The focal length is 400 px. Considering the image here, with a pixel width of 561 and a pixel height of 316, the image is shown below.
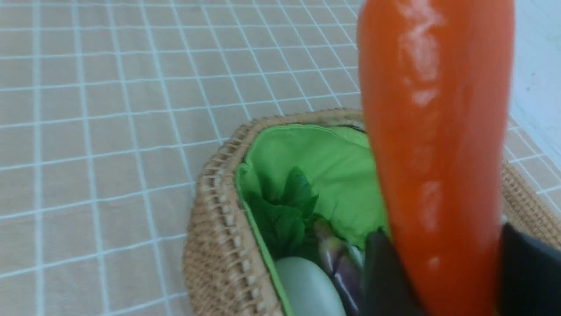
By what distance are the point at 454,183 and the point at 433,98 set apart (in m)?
0.02

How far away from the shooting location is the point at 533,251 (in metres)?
0.09

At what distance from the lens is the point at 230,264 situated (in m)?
0.21

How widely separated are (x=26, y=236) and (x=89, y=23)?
313mm

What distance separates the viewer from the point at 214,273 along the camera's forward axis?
0.762ft

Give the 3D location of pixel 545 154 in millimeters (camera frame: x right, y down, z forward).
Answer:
(333, -13, 519)

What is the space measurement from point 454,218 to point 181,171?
0.33 m

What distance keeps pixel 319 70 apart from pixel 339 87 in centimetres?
4.3

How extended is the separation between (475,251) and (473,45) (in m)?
0.05

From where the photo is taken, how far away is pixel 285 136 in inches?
10.37

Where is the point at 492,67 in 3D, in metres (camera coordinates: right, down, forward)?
(0.048, -0.023, 0.095)

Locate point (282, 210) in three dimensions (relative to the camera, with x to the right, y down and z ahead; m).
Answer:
(-0.005, 0.032, 0.284)

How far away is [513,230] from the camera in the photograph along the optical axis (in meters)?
0.10

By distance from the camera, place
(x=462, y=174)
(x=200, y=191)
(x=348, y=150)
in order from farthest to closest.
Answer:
1. (x=348, y=150)
2. (x=200, y=191)
3. (x=462, y=174)

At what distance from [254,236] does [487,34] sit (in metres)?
0.16

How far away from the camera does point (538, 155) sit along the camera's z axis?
0.53m

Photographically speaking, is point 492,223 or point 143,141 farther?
point 143,141

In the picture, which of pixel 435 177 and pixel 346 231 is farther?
pixel 346 231

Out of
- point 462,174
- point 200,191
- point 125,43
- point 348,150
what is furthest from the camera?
point 125,43

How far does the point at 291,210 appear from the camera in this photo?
0.952 feet

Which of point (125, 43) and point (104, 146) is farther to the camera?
point (125, 43)

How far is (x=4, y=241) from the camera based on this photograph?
310 millimetres

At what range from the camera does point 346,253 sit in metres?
0.30
